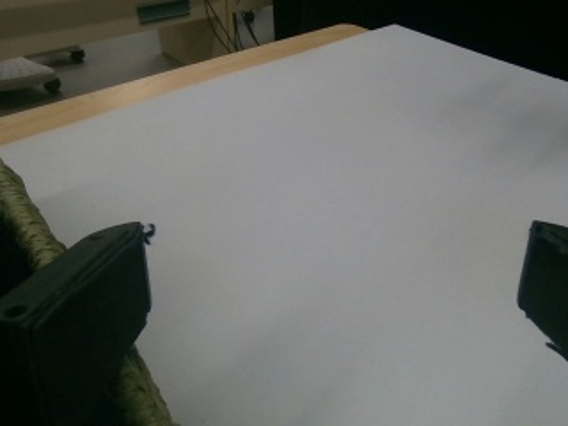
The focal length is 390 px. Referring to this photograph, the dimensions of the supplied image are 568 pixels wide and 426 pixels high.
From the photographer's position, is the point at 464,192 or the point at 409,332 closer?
the point at 409,332

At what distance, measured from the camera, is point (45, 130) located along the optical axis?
0.400m

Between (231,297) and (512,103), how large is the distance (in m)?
0.411

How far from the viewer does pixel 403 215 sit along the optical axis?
0.975 ft

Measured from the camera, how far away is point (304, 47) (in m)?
0.612

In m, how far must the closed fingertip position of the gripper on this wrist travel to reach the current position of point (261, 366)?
0.121

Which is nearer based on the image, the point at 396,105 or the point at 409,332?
the point at 409,332

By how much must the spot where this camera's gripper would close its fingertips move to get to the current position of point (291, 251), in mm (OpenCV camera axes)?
(-7, 19, 153)

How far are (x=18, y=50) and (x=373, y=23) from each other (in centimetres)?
113.2

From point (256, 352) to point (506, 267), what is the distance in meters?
0.180

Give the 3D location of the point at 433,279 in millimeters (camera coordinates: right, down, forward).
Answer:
(99, 44, 251)

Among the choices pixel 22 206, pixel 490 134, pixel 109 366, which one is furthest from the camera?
pixel 490 134

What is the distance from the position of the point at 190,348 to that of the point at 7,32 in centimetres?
136.8

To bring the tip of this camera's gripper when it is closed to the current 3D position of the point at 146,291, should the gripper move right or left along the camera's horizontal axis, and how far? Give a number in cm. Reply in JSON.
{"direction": "left", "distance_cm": 4.5}

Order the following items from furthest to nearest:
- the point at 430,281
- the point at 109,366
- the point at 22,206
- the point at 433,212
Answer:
the point at 433,212 → the point at 430,281 → the point at 22,206 → the point at 109,366

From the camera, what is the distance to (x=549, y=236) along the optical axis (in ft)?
0.253

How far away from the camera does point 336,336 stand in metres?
0.219

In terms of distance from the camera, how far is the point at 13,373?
0.184 feet

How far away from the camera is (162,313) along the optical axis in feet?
0.745

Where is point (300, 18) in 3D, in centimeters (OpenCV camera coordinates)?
(6.6, -75.5, 148.9)

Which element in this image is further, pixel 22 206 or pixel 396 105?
pixel 396 105

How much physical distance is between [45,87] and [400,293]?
75.19 inches

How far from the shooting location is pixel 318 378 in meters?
0.201

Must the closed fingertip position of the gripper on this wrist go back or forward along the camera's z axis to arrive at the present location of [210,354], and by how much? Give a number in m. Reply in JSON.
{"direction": "forward", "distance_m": 0.096}

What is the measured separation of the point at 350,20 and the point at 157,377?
140.1cm

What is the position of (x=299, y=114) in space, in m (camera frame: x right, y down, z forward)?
(0.016, -0.104, 0.407)

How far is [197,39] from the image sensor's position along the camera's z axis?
1804 mm
